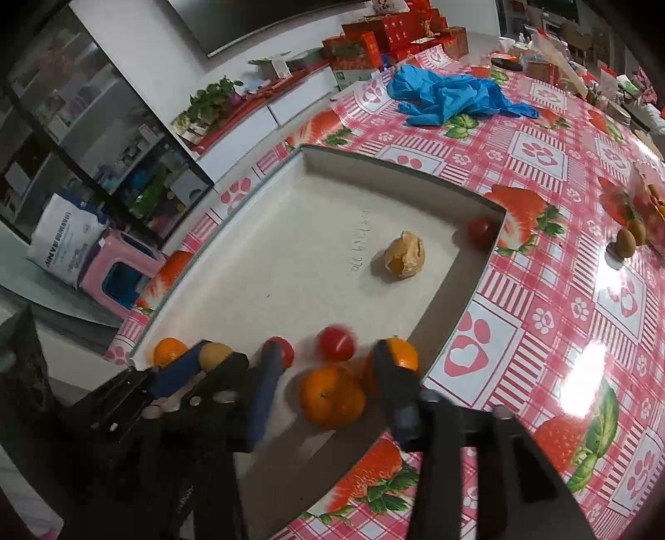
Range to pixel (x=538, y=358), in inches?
It's roughly 4.8 in from the lens.
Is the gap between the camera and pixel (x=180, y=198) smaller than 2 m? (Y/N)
Y
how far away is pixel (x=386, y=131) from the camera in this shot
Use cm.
It's roughly 27.0 cm from the lens.
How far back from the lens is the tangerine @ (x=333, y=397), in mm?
Roughly 127 mm from the viewpoint.
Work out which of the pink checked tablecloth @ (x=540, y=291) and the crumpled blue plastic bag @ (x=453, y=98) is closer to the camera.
The pink checked tablecloth sits closer.
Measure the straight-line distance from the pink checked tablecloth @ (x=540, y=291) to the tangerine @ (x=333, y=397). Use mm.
Roughly 164 mm.
